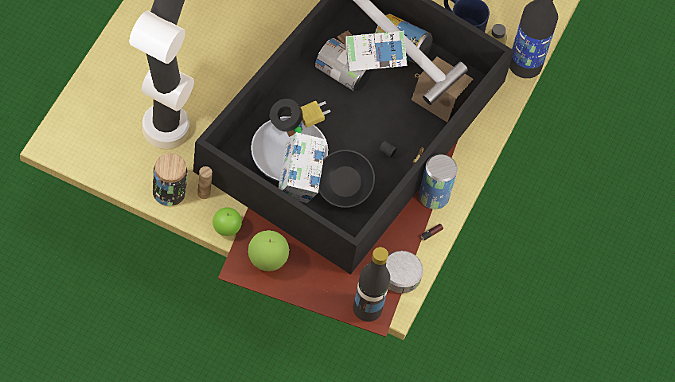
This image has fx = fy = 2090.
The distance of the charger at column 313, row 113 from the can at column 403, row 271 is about 0.4 m.
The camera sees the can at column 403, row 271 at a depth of 4.3 m.
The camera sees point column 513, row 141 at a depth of 5.3 m.
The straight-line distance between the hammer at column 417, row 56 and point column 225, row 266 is 0.6 m.
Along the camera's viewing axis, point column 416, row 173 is 4.3 m out.
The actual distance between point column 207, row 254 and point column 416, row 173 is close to 0.9 m.
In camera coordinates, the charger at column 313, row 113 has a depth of 4.4 m.
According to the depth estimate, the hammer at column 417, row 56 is 4.4 m from the camera.
